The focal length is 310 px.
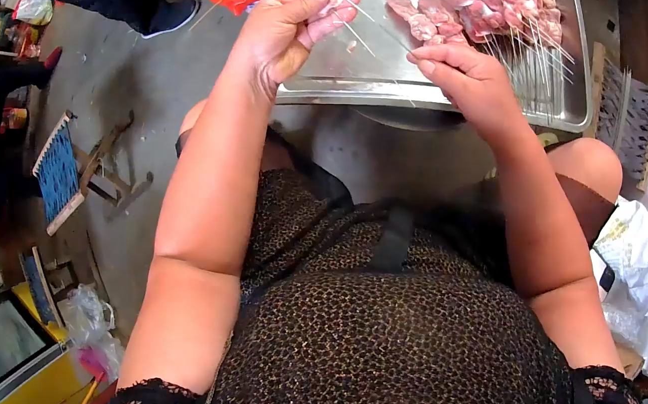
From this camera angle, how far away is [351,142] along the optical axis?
80.5 cm

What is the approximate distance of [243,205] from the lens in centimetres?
28.5

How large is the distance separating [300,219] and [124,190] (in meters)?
0.888

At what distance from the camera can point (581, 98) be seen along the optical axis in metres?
0.330

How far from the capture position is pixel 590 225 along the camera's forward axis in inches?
10.92

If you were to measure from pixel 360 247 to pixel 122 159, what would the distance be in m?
0.946

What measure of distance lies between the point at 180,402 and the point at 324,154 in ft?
2.348

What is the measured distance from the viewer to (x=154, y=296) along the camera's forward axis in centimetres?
23.6

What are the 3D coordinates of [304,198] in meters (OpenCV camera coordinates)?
(-0.025, -0.004, 0.404)

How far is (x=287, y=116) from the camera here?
0.827 meters

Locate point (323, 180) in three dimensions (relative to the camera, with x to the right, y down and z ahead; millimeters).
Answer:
(-1, -36, 529)

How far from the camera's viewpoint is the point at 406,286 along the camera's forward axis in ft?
0.737

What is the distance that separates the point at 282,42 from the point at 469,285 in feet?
0.873

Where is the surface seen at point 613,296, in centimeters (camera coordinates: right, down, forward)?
(66.0, 22.4, 44.9)

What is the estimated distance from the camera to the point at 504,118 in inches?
9.62

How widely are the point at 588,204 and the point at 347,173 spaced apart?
60.2 centimetres

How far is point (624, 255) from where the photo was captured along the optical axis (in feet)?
1.359
